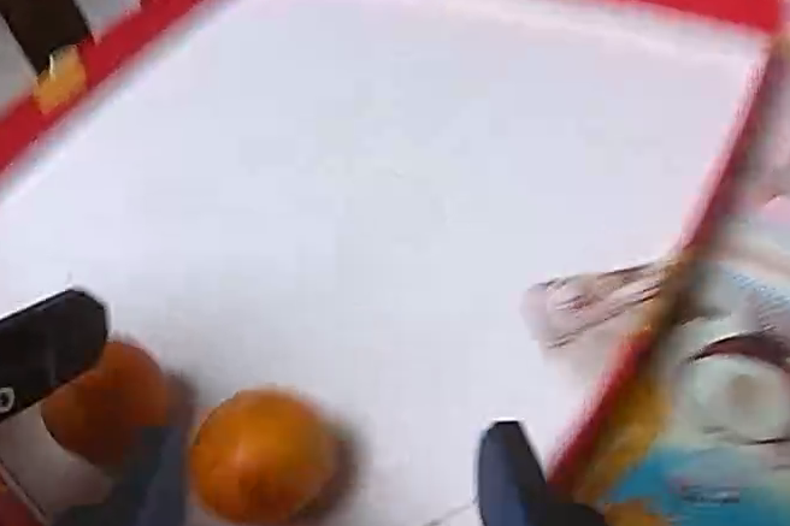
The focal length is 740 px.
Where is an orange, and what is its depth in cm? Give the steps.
Position in the image: (264, 454)
Edges: (209, 509), (311, 407)
Span in the image = √((311 − 209)² + (509 − 407)²) = 144 px
True span ≈ 3.1 cm
Distance from the camera = focal length × true span / span in the image = 740 × 3.1 / 144 = 15.9 cm
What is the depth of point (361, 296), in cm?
20.1
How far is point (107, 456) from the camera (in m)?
0.170
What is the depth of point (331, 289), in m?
0.206
